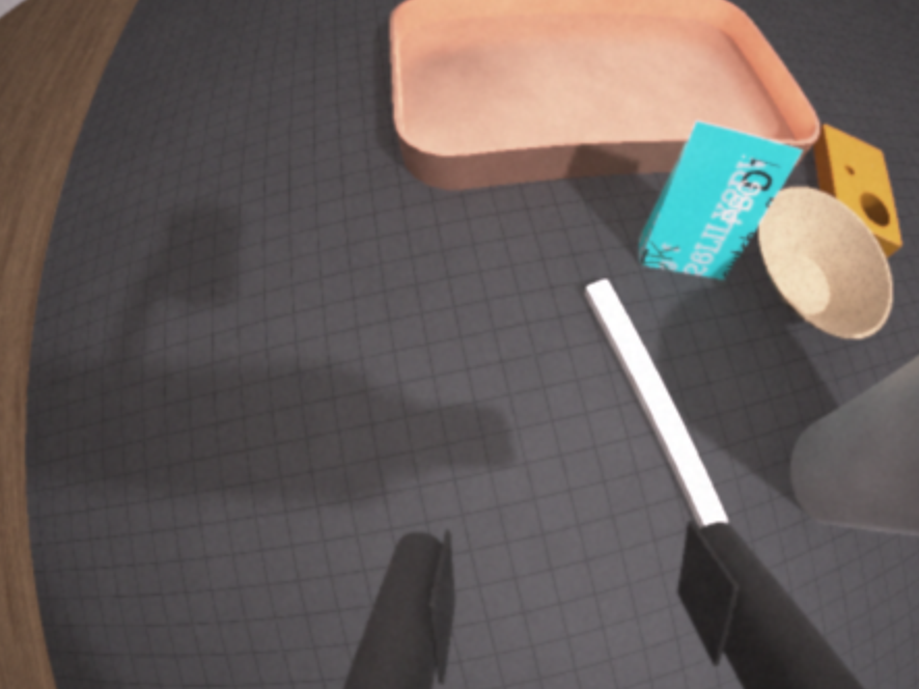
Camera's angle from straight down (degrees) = 20
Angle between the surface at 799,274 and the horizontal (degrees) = 0
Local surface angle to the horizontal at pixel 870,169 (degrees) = 0
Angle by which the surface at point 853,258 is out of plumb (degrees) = 38
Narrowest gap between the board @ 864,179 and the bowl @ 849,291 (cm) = 1.5
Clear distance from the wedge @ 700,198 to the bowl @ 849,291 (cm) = 0.4
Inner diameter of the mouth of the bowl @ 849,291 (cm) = 7.7
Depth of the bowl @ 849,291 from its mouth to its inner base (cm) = 2.7
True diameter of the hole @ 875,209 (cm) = 2.4
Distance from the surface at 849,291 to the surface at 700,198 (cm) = 10.5
